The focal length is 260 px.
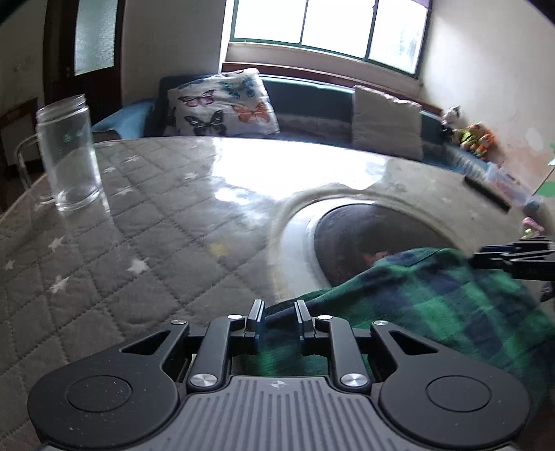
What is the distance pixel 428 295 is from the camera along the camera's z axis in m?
0.206

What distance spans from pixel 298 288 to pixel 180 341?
147mm

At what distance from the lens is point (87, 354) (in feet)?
0.461

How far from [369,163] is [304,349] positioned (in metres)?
0.466

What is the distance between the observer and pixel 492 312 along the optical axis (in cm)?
19.1

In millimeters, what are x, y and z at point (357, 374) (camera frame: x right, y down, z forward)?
(21, 36, 63)

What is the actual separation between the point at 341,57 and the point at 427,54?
3.477 feet

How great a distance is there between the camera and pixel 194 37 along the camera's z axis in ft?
4.296

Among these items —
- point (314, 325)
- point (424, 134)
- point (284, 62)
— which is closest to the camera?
point (314, 325)

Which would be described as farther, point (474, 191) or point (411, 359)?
point (474, 191)

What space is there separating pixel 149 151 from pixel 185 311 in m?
0.363

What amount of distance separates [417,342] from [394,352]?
1.5 cm

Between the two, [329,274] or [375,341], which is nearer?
[375,341]

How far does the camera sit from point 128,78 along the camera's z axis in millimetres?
1398

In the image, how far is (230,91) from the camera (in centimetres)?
133.9

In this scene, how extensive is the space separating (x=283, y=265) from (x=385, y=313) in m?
0.104

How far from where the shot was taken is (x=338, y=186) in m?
0.383

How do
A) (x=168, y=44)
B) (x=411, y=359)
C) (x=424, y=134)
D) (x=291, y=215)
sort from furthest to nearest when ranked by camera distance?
(x=424, y=134), (x=168, y=44), (x=291, y=215), (x=411, y=359)

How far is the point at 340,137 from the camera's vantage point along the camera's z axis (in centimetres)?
174.4

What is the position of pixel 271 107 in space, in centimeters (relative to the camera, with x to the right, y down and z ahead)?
(-5.3, -86.6, 147.8)

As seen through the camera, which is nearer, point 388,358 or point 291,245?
point 388,358

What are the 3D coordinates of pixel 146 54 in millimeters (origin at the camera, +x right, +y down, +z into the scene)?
(-968, -1372, 1314)

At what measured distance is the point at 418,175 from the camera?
0.493 m
